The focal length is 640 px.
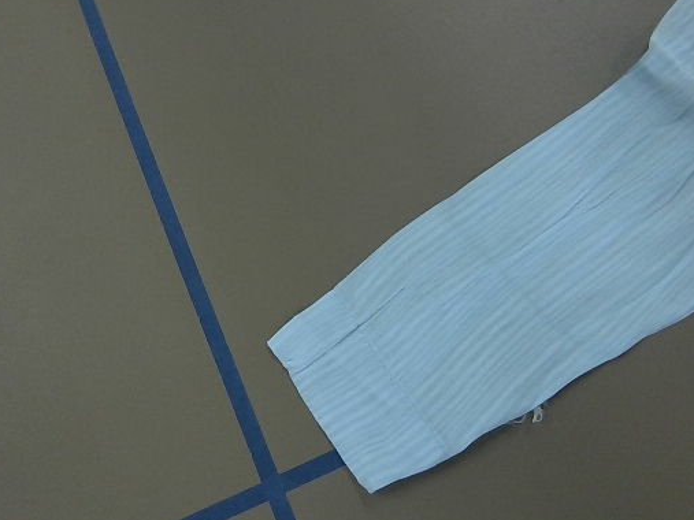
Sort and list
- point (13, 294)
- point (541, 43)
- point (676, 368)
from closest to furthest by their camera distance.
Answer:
1. point (676, 368)
2. point (13, 294)
3. point (541, 43)

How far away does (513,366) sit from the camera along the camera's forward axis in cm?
34.6

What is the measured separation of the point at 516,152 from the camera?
1.239 ft

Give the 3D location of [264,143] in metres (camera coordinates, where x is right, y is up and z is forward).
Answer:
(-0.050, 0.071, 0.386)

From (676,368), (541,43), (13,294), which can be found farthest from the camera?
(541,43)

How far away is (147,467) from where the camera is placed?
34.5 centimetres

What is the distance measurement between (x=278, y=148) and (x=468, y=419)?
0.19 m

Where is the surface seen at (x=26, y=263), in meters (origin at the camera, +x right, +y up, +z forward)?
(-0.190, -0.002, 0.374)

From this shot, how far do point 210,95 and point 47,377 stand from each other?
193 mm

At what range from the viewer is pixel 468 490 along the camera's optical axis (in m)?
0.34

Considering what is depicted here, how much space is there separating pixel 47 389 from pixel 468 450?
0.773ft

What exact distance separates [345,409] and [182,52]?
24.4cm

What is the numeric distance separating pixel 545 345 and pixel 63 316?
0.27 meters

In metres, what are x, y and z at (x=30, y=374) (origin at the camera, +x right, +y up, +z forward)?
(-0.179, -0.065, 0.359)

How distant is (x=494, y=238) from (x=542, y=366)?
0.07 metres

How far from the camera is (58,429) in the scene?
352mm

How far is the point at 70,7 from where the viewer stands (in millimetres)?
414

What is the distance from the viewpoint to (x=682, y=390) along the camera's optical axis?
1.126 ft

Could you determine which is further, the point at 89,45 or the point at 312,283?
the point at 89,45

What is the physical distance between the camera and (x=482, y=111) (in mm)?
385

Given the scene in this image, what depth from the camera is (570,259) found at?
36.0 centimetres

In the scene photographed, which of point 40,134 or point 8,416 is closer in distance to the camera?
point 8,416

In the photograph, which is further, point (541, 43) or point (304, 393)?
point (541, 43)
